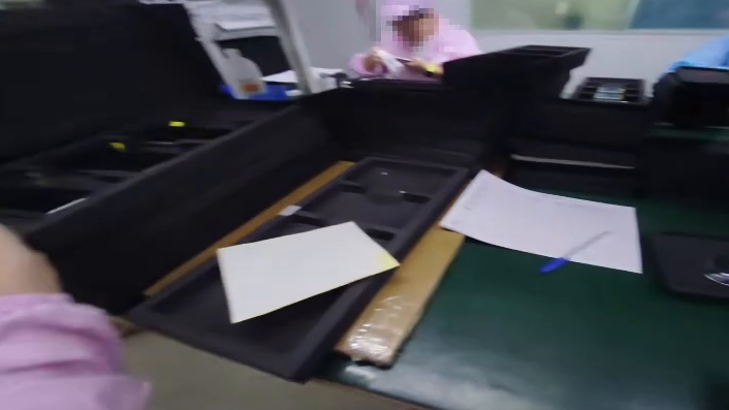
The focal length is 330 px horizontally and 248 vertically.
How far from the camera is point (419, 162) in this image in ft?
2.159

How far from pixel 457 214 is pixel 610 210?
27.0 centimetres

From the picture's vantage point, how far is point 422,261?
433mm

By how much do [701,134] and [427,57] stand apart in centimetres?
106.9

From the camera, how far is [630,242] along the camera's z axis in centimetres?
40.6

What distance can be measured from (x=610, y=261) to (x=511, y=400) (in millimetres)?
273

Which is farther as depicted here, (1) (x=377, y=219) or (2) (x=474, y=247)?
(1) (x=377, y=219)

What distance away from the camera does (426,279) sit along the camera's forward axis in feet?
1.333

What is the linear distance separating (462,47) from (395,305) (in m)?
1.508

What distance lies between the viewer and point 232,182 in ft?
1.813

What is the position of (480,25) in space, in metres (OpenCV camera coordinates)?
(0.688, -1.393, 1.940)

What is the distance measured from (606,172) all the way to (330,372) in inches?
24.68

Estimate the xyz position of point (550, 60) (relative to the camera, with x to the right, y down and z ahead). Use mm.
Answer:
(482, -504, 807)

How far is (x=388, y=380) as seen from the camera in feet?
1.061

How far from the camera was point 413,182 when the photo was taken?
597 millimetres

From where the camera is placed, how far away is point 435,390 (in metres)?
0.296

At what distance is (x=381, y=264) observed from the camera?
0.400 meters

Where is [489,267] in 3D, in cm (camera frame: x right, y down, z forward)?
(17.0, 11.4, 42.0)

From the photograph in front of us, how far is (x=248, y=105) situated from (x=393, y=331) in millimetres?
597
